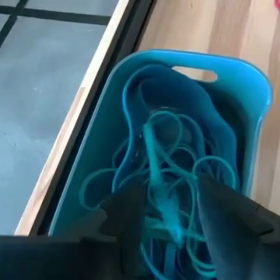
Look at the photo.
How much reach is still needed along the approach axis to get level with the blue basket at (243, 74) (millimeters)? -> 67
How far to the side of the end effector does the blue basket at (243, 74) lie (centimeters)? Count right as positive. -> 4.8
